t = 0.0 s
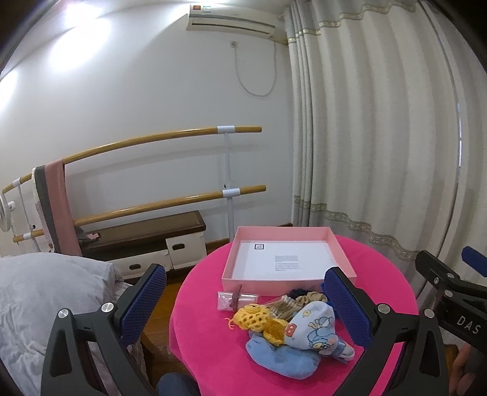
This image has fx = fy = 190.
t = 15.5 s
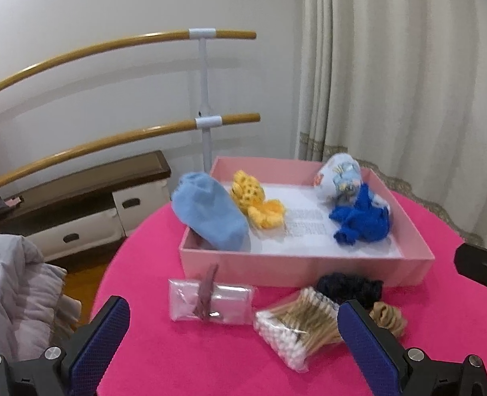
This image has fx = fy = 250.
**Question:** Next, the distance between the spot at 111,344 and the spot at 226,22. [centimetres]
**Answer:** 178 centimeters.

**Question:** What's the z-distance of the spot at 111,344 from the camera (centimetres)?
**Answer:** 8 centimeters.

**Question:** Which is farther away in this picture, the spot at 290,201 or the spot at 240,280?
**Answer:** The spot at 290,201.

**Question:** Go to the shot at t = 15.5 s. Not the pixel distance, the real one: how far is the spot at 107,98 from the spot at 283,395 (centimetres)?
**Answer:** 164 centimeters.

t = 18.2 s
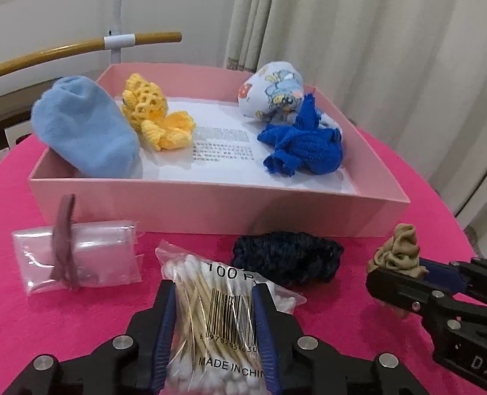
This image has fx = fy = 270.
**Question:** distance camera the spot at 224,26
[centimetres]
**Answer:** 164 centimeters.

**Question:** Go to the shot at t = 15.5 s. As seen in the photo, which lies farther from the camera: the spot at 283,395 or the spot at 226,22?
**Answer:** The spot at 226,22.

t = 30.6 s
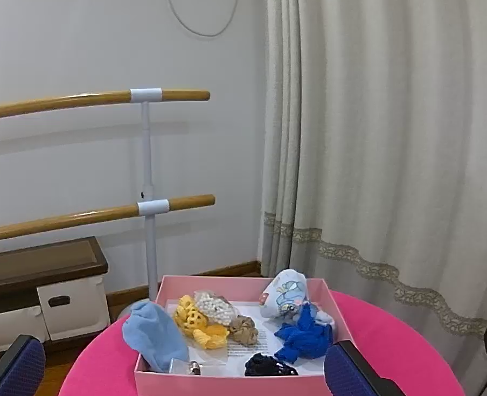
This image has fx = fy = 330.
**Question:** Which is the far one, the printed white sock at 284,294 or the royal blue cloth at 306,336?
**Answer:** The printed white sock.

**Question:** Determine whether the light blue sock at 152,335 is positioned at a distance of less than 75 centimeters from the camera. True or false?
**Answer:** True.

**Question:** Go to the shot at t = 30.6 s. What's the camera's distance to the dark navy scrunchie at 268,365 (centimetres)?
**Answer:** 44 centimeters.

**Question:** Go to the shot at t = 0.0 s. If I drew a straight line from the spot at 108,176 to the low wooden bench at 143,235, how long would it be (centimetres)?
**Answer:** 65 centimeters.

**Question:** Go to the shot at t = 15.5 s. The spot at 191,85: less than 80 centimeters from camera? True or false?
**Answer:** False.

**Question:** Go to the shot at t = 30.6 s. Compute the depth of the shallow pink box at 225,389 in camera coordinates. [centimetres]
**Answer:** 39 centimeters.

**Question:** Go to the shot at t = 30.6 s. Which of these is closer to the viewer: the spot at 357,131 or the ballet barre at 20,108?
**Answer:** The ballet barre at 20,108.

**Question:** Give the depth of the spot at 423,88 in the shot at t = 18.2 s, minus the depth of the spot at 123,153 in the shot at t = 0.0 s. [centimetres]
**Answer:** -52 centimeters.

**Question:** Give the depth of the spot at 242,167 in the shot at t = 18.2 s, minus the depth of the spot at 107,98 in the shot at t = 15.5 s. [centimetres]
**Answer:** -101 centimeters.

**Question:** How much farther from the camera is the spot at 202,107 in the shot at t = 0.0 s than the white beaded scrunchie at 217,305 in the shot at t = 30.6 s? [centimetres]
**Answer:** 102 centimeters.

